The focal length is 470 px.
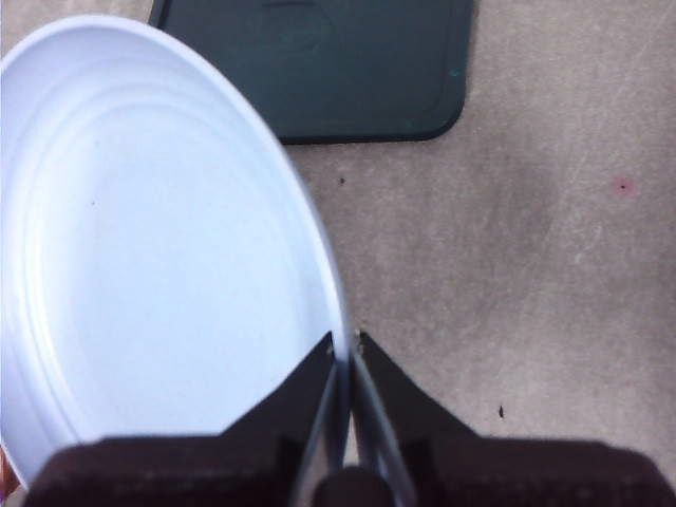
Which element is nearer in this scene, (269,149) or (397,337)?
(269,149)

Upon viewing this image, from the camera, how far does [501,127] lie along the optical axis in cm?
28.0

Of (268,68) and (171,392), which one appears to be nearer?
(171,392)

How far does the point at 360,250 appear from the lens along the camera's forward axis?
0.961 feet

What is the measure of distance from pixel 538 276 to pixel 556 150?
72mm

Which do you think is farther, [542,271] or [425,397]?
[542,271]

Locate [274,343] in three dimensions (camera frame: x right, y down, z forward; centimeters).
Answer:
(-2.4, 3.1, 16.1)

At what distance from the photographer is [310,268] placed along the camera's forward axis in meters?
0.144

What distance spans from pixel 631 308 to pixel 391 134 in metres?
0.163

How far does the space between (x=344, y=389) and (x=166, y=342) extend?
9.9 centimetres

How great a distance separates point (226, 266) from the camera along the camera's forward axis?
16.7 centimetres

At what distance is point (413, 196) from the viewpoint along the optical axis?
0.948 ft

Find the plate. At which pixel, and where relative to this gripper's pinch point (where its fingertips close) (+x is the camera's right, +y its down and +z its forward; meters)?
[148,264], offset (-0.078, -0.025, 0.062)

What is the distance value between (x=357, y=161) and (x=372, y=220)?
0.042 meters

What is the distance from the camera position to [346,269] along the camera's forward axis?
0.294 m

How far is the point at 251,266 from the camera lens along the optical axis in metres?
0.160

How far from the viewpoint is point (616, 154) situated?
254 millimetres

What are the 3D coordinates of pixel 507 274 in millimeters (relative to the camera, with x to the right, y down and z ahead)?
(87, 12, 259)
